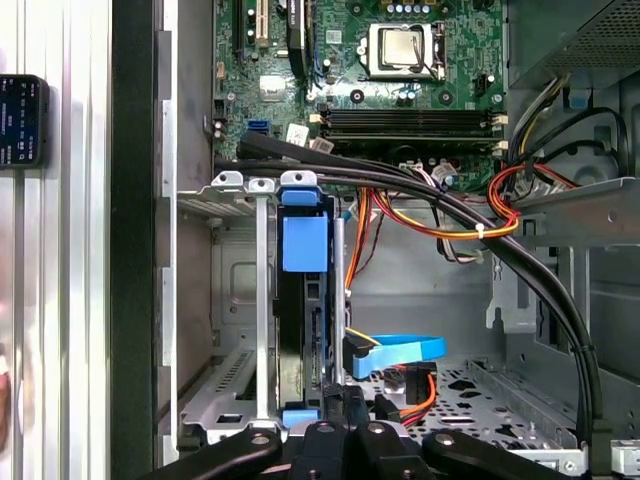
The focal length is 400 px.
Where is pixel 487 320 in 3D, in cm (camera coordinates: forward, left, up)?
(28.7, -12.2, -5.5)

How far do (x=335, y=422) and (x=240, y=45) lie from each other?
0.305 metres

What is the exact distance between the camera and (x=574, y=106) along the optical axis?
0.341 meters

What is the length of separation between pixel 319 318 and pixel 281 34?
0.837 ft

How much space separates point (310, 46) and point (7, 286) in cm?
32.8

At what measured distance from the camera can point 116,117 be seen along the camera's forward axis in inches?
6.74

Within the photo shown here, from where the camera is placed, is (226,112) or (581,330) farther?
(226,112)

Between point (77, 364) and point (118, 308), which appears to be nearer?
point (118, 308)

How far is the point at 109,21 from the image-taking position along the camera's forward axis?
13.67 inches

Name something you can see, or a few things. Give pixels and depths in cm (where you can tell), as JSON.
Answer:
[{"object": "disk", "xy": [302, 301], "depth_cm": 19.2}, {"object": "motherboard", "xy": [400, 60], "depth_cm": 32.5}, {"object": "blue data cable", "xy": [395, 352]}]

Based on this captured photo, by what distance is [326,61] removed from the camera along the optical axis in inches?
12.56

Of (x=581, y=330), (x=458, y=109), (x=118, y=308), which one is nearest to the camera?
(x=118, y=308)

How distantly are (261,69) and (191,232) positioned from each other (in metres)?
0.152

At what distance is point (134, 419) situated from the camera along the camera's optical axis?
17.0 centimetres

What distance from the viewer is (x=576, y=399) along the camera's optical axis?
0.243m

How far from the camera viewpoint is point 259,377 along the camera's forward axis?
0.191 meters

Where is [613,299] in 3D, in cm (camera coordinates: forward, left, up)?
(27.0, -20.3, -3.8)

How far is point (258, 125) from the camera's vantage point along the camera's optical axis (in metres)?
0.322
